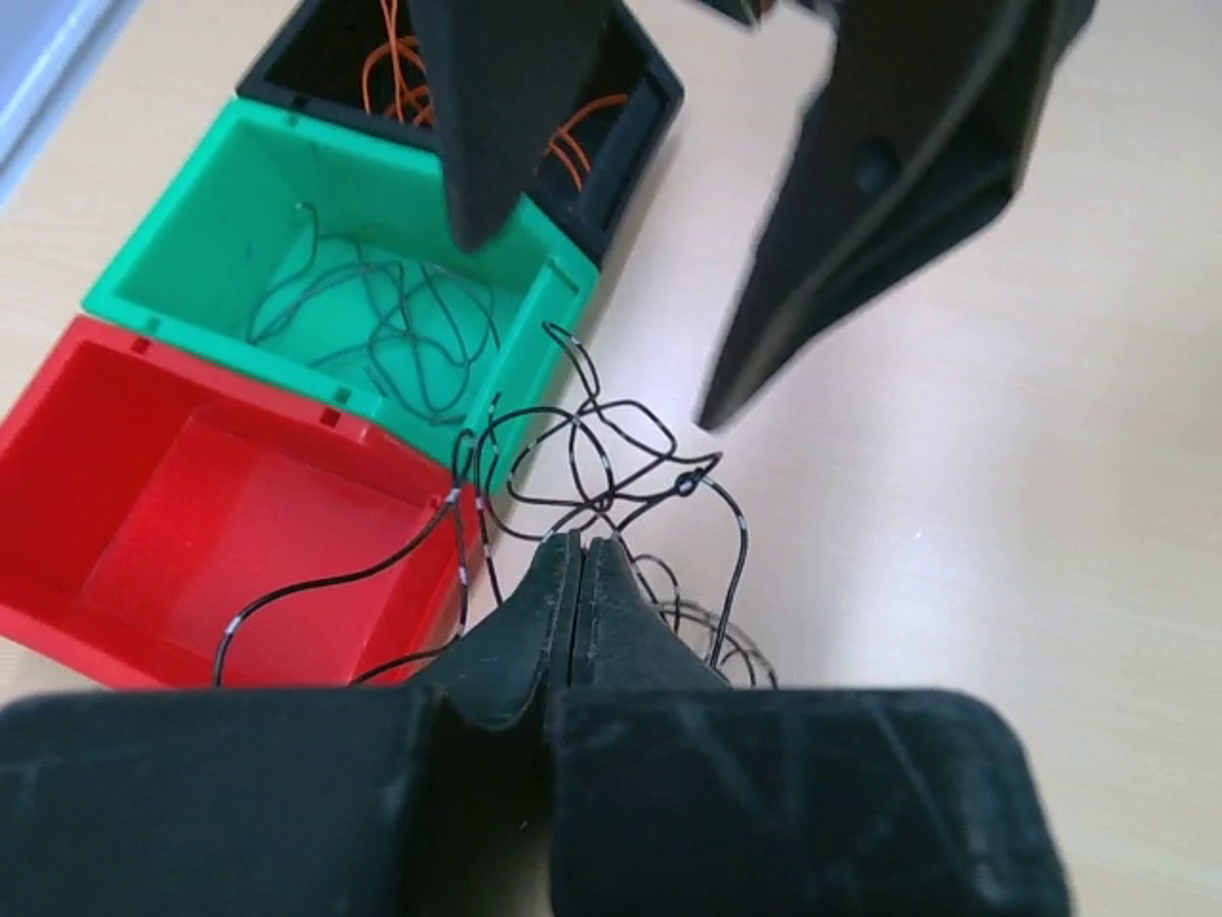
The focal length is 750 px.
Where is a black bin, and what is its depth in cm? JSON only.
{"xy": [312, 65], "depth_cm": 36.6}
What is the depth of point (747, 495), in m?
0.347
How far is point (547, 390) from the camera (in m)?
0.368
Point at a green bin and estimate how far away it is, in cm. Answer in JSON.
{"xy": [294, 258], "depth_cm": 39.4}
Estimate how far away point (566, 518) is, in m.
0.344
